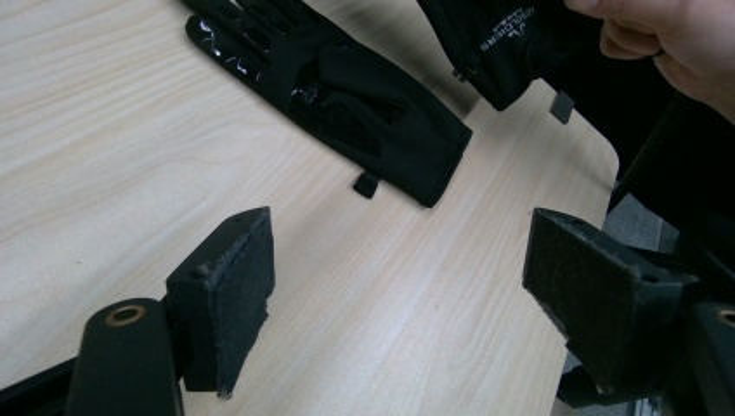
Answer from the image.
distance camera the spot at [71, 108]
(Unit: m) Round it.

0.18 meters.

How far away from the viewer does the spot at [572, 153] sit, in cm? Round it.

36 centimeters.

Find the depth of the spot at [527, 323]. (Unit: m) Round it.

0.25 meters.

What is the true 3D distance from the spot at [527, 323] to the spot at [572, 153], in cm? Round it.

19 centimeters.

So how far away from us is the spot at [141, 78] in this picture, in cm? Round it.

21 centimeters.

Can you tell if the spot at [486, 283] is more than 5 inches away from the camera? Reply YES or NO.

YES.

